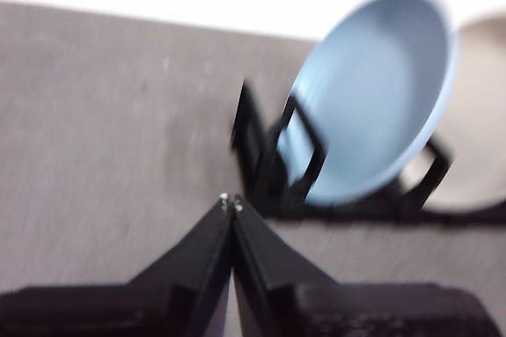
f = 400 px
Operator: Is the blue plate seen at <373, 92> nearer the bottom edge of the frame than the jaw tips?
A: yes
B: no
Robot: B: no
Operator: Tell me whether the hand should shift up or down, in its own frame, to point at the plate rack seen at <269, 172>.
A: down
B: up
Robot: A: down
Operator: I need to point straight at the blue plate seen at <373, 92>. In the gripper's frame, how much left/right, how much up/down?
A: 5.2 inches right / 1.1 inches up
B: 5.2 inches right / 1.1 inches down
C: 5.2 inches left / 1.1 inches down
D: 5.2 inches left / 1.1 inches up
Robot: B: 5.2 inches right / 1.1 inches down
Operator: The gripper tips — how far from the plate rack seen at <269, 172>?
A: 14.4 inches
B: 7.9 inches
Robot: B: 7.9 inches
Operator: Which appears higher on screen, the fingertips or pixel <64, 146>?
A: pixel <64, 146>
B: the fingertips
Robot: A: pixel <64, 146>
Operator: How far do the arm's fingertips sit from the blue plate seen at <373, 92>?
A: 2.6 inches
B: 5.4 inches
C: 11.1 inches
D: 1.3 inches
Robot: C: 11.1 inches
